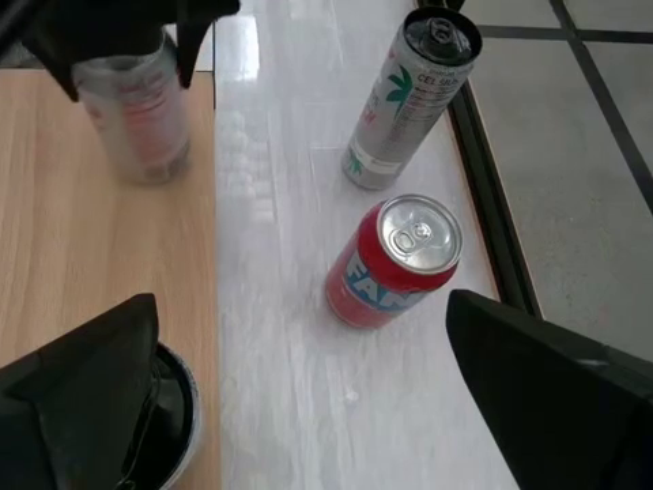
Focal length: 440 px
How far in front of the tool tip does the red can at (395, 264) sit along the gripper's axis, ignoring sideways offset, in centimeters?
14.6 centimeters
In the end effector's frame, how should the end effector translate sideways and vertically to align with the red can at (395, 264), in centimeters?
6.7 centimeters to the right / 4.8 centimeters down
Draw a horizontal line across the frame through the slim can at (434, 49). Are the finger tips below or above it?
below
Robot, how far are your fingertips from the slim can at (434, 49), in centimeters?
25.5 centimeters
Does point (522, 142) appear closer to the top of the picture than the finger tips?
yes
